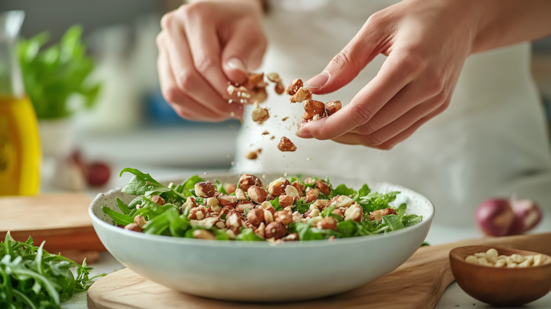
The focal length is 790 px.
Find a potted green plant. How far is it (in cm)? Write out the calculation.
Location: (57, 85)
Edges: (47, 33), (58, 156)
Size in the image = sqrt((58 - 47)^2 + (156 - 33)^2) = 123 px
True size ≈ 20.6 cm
Depth = focal length * true size / size in the image = 790 * 20.6 / 123 = 132.3 cm
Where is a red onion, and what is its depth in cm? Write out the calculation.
Location: (495, 216)
Edges: (492, 198), (497, 236)
Size in the image = sqrt((497 - 492)^2 + (236 - 198)^2) = 38 px
True size ≈ 4.6 cm
Depth = focal length * true size / size in the image = 790 * 4.6 / 38 = 95.6 cm
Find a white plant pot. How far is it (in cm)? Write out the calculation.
Location: (56, 138)
Edges: (55, 119), (57, 157)
Size in the image = sqrt((57 - 55)^2 + (157 - 119)^2) = 38 px
True size ≈ 6.4 cm
Depth = focal length * true size / size in the image = 790 * 6.4 / 38 = 133.1 cm
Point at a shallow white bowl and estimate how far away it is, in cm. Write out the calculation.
Location: (262, 258)
Edges: (114, 255), (422, 241)
Size in the image = sqrt((422 - 114)^2 + (255 - 241)^2) = 308 px
True size ≈ 25.3 cm
Depth = focal length * true size / size in the image = 790 * 25.3 / 308 = 64.9 cm
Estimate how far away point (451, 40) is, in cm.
78.7
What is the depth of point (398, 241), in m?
0.667
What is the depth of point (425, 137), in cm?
119.5
